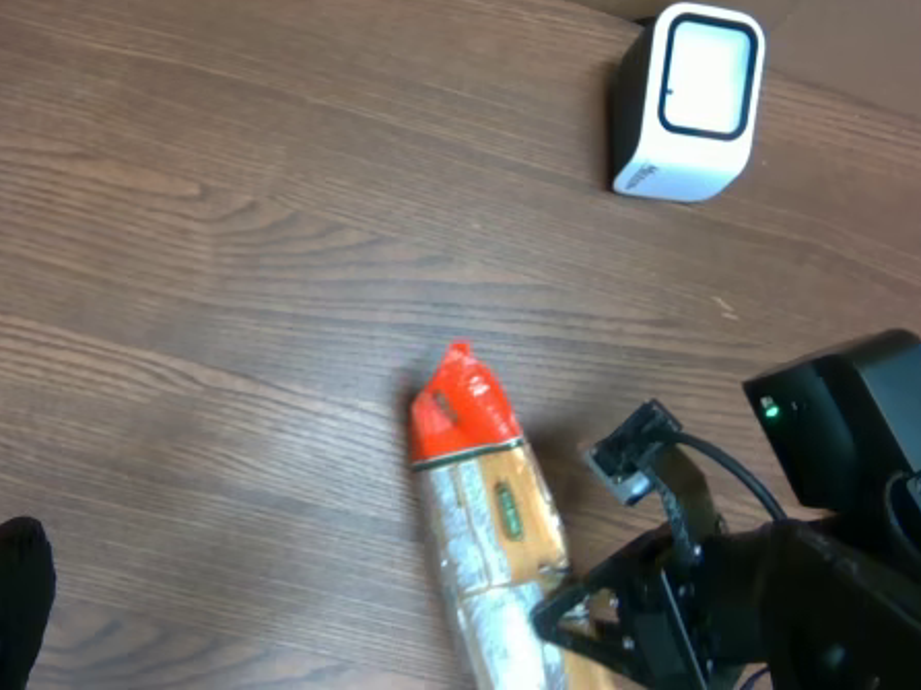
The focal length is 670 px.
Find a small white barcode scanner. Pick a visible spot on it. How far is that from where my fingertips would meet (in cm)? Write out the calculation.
Where the fingertips would meet: pixel (388, 558), depth ~ 9.5 cm
Small white barcode scanner: pixel (687, 83), depth ~ 47.6 cm
Forward = object depth - fingertip depth = 47.6 - 9.5 = 38.1 cm
Right of the fingertips ~ 20.9 cm
Down from the fingertips ~ -20.4 cm
Total distance = sqrt(forward**2 + right**2 + down**2) = sqrt(38.1**2 + 20.9**2 + (-20.4)**2) = 48.0 cm
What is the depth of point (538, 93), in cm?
53.8
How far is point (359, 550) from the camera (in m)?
0.43
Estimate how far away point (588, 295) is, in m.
0.51
